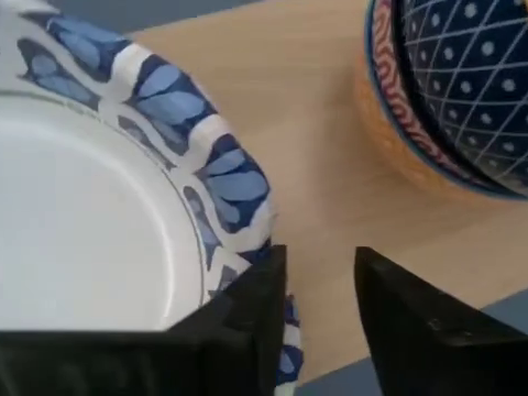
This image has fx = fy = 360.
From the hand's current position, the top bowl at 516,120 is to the right.
